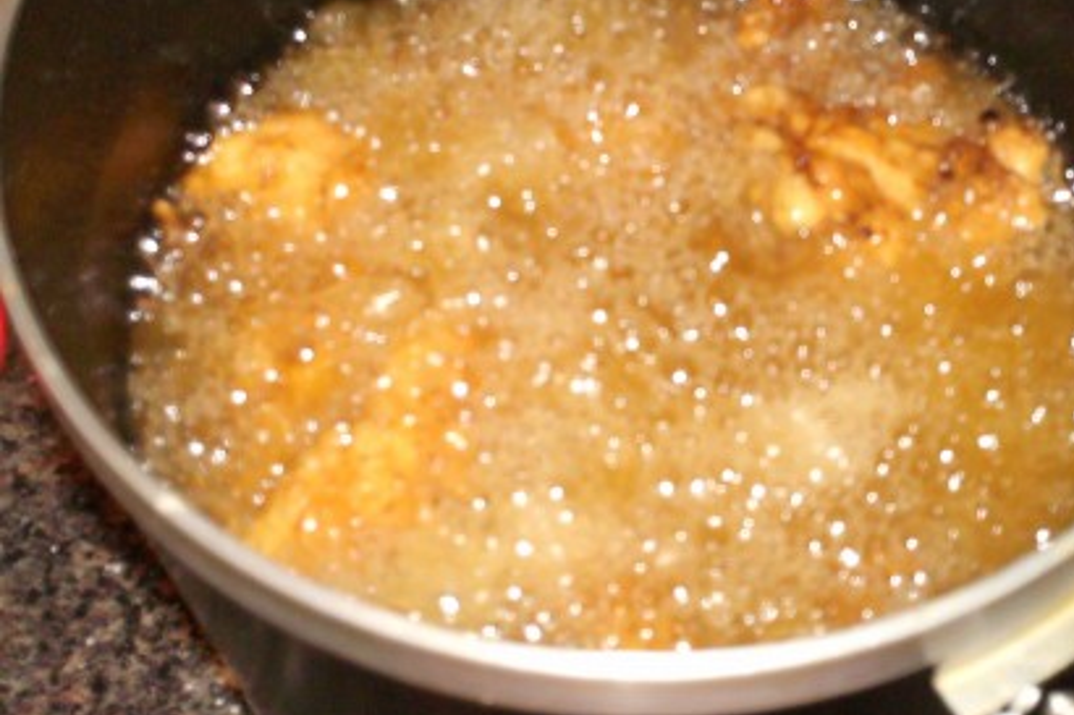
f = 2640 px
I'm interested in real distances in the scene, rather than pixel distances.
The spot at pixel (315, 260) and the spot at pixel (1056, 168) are 18 cm apart.
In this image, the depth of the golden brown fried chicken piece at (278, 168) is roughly 61 cm.
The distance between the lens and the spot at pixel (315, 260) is 60 cm.
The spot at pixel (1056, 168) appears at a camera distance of 63 cm.
